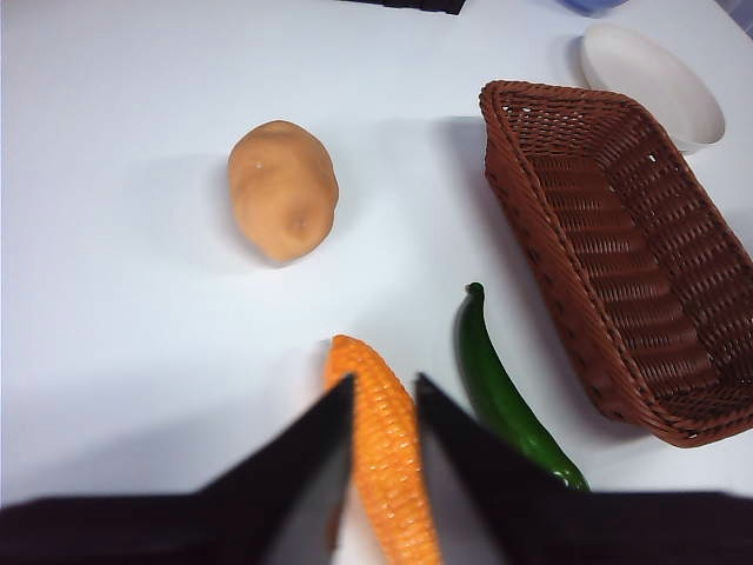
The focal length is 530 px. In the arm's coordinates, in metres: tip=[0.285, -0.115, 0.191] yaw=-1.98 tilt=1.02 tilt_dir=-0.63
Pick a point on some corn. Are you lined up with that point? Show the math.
Corn: at (384, 459)
Where the gripper would land if lowered straight down: (266, 531)
Offset right in the image ~ 0.042 m
Offset up in the image ~ 0.022 m
Image right, in the arm's axes = (cos(yaw), sin(yaw)) = (cos(-1.98), sin(-1.98)) = (-0.398, -0.917)
Image up, in the arm's axes = (-sin(yaw), cos(yaw)) = (0.917, -0.398)
Move = offset right * image right + offset up * image up = 0.042 * (-0.398, -0.917) + 0.022 * (0.917, -0.398) = (0.003, -0.047) m
Target = tip + move = (0.285, -0.115) + (0.003, -0.047) = (0.288, -0.162) m
Length of the move = sqrt(0.003**2 + (-0.047)**2) = 0.047 m
Lined up (within 0.02 m)? 0.047 >= 0.02, so no
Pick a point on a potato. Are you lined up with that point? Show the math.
Potato: at (282, 190)
Where the gripper would land if lowered straight down: (266, 531)
Offset right in the image ~ -0.024 m (as if seen from straight overhead; perspective puts the point's pixel right of the landing spot)
Offset up in the image ~ 0.161 m
Image right, in the arm's axes = (cos(yaw), sin(yaw)) = (cos(-1.98), sin(-1.98)) = (-0.398, -0.917)
Image up, in the arm's axes = (-sin(yaw), cos(yaw)) = (0.917, -0.398)
Move = offset right * image right + offset up * image up = -0.024 * (-0.398, -0.917) + 0.161 * (0.917, -0.398) = (0.157, -0.042) m
Target = tip + move = (0.285, -0.115) + (0.157, -0.042) = (0.442, -0.157) m
Length of the move = sqrt(0.157**2 + (-0.042)**2) = 0.163 m
Lined up (within 0.02 m)? 0.163 >= 0.02, so no
